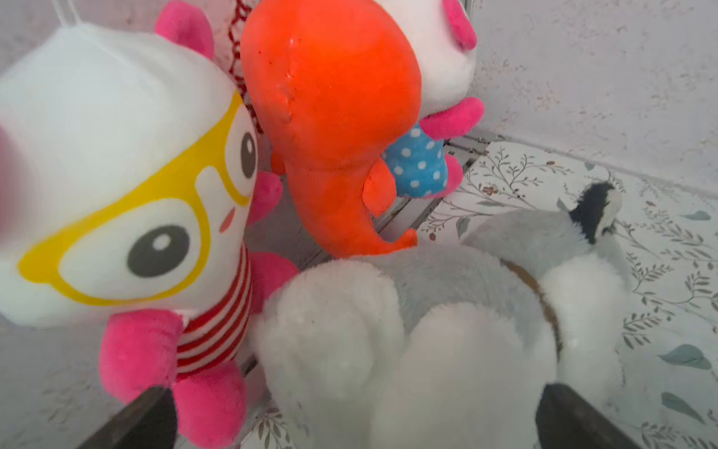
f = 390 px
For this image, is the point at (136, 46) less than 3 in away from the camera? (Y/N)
N.
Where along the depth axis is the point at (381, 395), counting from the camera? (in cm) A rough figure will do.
About 15 cm.
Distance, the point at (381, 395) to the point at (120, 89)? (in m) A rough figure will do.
About 0.14 m.
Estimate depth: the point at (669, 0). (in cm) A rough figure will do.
About 34 cm.
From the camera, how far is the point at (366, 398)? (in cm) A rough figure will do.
About 15 cm.
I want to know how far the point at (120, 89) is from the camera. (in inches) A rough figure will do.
About 5 in.
